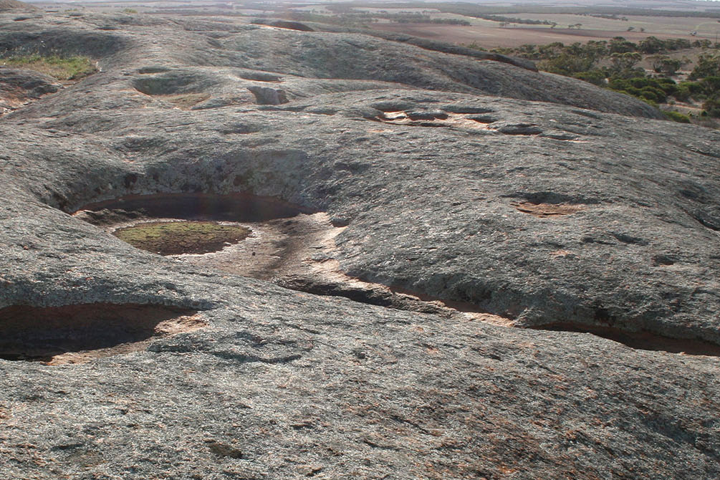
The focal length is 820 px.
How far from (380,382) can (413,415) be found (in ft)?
1.25

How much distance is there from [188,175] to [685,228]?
5.59m

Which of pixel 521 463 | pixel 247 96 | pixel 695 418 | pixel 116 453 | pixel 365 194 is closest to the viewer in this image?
pixel 116 453

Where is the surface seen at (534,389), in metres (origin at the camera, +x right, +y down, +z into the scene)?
(1.03, 0.90, 5.00)

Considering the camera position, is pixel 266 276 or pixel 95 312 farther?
pixel 266 276

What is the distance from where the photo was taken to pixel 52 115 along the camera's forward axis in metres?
12.5

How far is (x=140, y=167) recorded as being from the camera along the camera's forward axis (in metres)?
9.99

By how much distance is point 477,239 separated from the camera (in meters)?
7.70

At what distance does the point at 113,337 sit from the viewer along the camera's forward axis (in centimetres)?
538

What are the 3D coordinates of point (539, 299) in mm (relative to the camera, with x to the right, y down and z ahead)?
(1432, 484, 6786)

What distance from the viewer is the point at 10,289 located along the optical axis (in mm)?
5395

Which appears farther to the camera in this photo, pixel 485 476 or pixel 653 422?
pixel 653 422

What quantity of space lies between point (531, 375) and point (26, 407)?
297 centimetres

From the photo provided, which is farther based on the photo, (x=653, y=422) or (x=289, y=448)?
(x=653, y=422)

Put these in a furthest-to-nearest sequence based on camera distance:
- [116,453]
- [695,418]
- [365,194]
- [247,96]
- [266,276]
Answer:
[247,96], [365,194], [266,276], [695,418], [116,453]

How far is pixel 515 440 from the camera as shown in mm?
4430

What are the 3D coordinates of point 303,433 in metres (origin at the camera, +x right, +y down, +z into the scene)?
(-0.28, 0.96, 4.01)

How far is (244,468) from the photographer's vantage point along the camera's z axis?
144 inches

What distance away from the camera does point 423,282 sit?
23.8 feet

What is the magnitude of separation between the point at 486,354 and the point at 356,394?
3.81 ft

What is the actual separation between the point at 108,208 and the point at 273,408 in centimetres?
566

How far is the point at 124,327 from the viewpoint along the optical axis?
216 inches

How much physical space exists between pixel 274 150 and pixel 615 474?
7.03 m
